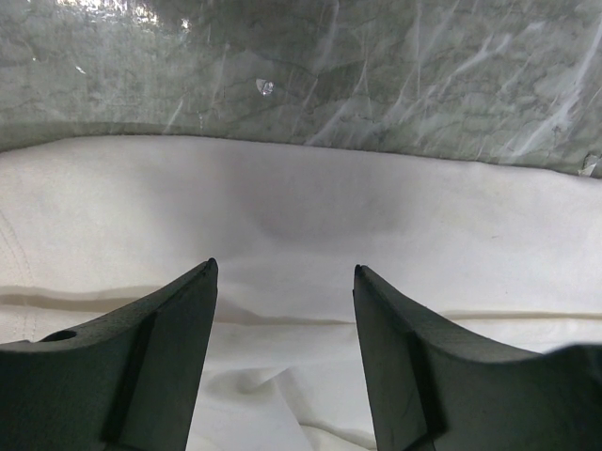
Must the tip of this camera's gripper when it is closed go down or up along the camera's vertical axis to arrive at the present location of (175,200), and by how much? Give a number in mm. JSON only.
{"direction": "up", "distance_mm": 30}

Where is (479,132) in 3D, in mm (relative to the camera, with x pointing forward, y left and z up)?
(175, -86, 46)

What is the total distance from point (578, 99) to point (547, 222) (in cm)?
6.4

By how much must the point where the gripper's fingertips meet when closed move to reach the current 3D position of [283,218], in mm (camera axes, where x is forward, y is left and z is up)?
(27, 2, 22)

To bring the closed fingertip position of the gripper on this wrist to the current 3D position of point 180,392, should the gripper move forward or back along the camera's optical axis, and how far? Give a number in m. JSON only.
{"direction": "back", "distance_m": 0.043}

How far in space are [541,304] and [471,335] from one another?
0.195 meters

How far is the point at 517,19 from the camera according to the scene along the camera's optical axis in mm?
154

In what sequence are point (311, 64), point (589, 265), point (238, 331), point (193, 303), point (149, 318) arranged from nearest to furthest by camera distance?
1. point (149, 318)
2. point (193, 303)
3. point (311, 64)
4. point (238, 331)
5. point (589, 265)

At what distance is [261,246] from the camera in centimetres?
18.1

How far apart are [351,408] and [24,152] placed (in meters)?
0.233

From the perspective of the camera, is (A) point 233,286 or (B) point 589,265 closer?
(A) point 233,286

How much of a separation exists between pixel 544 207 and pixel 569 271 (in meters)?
0.060

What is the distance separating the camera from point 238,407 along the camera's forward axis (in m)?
0.202

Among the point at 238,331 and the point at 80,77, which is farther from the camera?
the point at 238,331

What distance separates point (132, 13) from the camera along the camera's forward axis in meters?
0.131

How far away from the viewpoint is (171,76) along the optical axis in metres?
0.142

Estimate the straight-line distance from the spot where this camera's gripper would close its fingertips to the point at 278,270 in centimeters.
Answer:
4.0

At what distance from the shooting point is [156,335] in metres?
0.089

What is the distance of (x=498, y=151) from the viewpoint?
7.13 inches

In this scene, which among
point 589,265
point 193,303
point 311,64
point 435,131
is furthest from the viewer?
point 589,265

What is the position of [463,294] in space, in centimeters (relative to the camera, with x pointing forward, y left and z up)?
(21.7, -9.7, -4.0)

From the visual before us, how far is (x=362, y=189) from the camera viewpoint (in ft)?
0.579

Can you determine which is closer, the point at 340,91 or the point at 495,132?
the point at 340,91

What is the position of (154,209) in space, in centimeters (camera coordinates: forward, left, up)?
(16.2, 6.4, 0.8)

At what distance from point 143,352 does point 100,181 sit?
0.097 metres

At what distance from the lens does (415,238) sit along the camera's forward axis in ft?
0.639

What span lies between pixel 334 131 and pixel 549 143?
113mm
